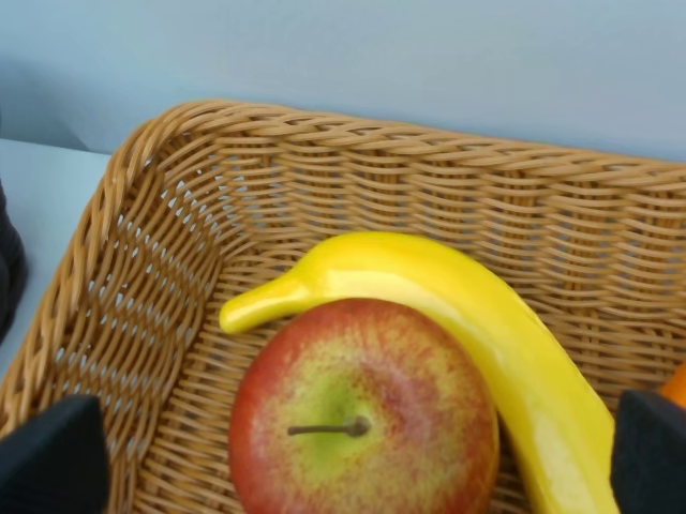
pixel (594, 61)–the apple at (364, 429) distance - 14.5 cm
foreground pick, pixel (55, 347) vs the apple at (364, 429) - the apple at (364, 429)
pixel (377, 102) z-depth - 25.8 cm
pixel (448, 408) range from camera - 17.0 cm
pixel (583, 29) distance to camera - 21.5 cm
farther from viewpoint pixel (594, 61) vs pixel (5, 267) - pixel (5, 267)
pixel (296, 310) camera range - 24.5 cm
